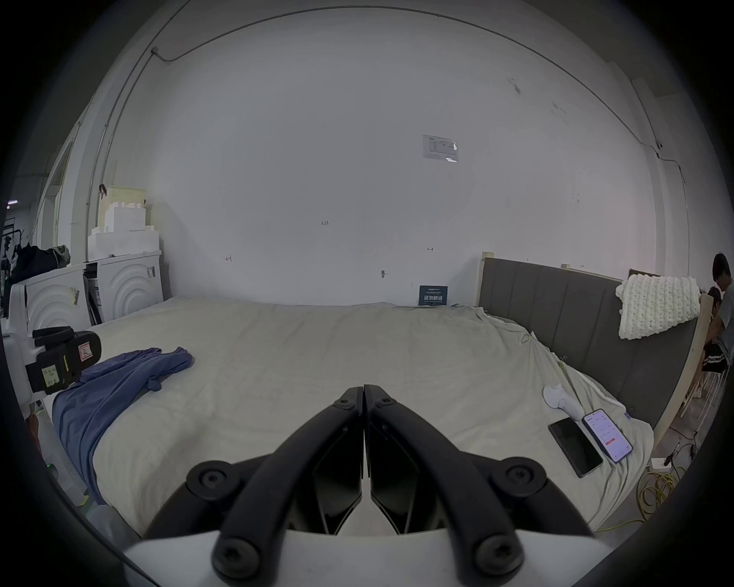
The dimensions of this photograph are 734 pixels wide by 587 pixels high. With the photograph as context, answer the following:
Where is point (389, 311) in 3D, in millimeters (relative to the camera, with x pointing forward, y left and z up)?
(1072, -109, -87)

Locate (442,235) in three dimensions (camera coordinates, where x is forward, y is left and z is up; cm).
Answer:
(119.6, -44.0, 34.3)

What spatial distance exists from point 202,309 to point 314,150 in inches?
43.08

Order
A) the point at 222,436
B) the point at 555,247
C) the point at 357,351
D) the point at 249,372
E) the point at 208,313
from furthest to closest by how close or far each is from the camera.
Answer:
1. the point at 555,247
2. the point at 208,313
3. the point at 357,351
4. the point at 249,372
5. the point at 222,436

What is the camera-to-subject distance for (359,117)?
1.032 meters

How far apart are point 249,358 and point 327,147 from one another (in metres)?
1.172

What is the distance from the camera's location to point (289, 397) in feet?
1.416

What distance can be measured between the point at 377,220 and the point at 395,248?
0.189 meters

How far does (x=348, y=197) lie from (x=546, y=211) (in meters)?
1.397

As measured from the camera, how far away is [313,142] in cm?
106.4

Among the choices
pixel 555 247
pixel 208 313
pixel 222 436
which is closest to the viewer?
pixel 222 436

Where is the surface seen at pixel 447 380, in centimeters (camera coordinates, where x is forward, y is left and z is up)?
(50.3, -20.3, -22.1)

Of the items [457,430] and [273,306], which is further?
[273,306]

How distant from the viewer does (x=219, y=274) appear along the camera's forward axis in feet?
4.011

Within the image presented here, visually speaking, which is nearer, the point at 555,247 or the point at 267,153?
the point at 267,153

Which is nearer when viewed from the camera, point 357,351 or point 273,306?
point 357,351

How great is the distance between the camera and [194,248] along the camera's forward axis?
1.181 meters

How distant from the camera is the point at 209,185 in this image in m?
1.090

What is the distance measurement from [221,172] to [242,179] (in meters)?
0.200

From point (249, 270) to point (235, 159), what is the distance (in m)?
0.753

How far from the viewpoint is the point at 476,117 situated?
1.011 m

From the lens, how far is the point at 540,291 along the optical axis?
0.650 m

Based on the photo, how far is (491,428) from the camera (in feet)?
1.097
